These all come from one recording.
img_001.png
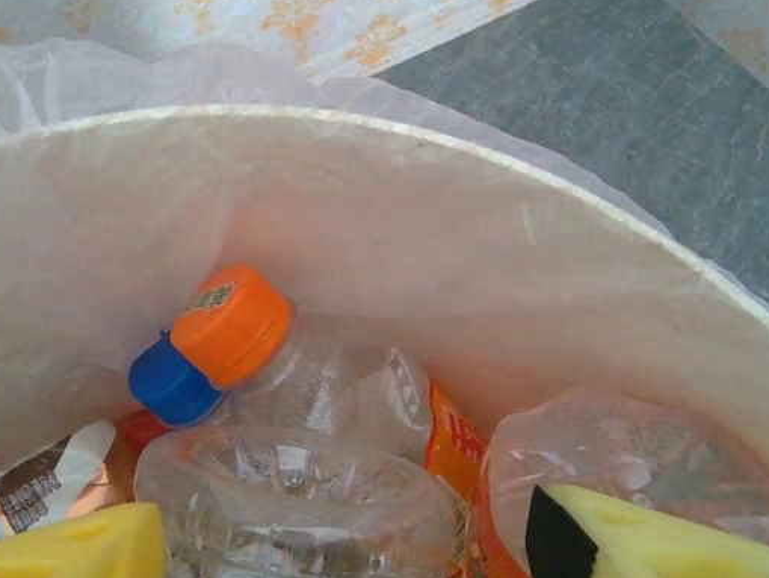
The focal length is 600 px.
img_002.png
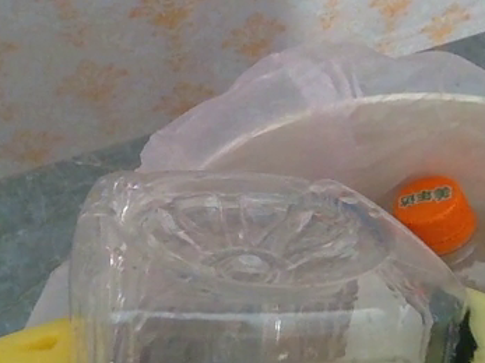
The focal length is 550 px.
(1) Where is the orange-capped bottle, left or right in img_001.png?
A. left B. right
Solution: A
